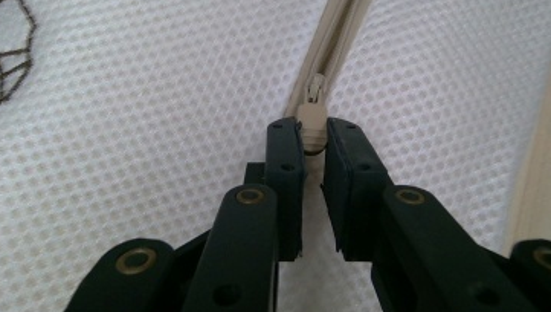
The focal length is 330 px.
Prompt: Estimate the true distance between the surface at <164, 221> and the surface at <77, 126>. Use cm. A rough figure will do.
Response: ~5 centimetres.

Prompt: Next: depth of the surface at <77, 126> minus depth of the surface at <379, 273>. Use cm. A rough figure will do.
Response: ~5 centimetres.

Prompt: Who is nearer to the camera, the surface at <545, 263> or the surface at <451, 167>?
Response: The surface at <545, 263>.

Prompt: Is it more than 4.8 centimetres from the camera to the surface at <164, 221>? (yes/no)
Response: Yes.

